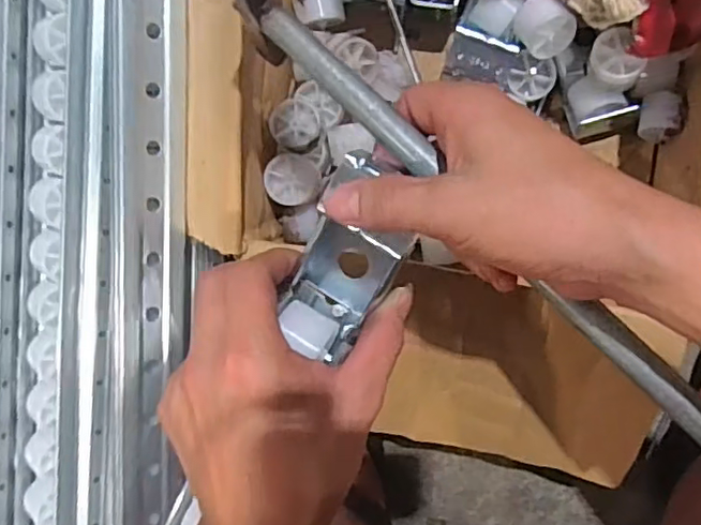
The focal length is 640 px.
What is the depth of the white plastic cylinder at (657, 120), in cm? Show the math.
Opposite edges: (660, 90), (660, 143)
True span ~ 3.5 cm
Span in the image = 143 - 90 = 53 px
Distance from the camera = focal length * true span / span in the image = 640 * 3.5 / 53 = 42.3 cm
